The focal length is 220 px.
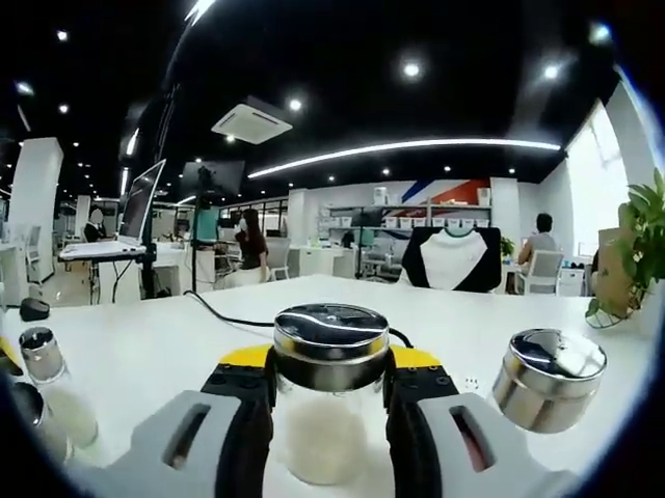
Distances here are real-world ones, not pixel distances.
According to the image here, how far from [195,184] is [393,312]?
1.773 m

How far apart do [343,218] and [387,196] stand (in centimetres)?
114.9

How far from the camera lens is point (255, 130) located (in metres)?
2.724

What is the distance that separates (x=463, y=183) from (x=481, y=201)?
2.132ft

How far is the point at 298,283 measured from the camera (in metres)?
0.790

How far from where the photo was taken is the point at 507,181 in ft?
11.033

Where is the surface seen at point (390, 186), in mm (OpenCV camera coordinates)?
(1419, -1509, 4994)

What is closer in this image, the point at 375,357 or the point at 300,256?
the point at 375,357

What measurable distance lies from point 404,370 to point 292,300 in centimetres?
50.8

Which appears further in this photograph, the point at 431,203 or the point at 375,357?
the point at 431,203

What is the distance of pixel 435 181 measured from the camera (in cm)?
442.2

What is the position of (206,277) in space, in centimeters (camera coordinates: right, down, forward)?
(-114.1, 26.2, 177.1)

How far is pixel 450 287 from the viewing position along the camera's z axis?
75.9 cm

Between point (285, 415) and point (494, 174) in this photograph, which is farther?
point (494, 174)

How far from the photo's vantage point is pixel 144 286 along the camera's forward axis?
0.532m

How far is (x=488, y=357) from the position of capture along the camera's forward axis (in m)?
0.234

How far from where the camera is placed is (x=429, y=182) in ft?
14.800
